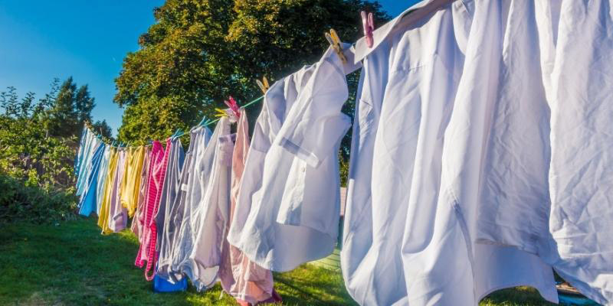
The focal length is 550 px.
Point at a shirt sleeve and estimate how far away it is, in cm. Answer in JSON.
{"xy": [318, 113], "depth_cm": 163.7}
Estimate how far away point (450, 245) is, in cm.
125.8
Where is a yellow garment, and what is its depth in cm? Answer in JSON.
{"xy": [108, 192], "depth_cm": 408.0}
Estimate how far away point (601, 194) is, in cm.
115.1
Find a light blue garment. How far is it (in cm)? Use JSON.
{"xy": [92, 183], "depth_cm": 471.8}
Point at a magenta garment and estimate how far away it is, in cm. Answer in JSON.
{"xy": [152, 208], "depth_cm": 307.8}
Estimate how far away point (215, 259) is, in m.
2.32
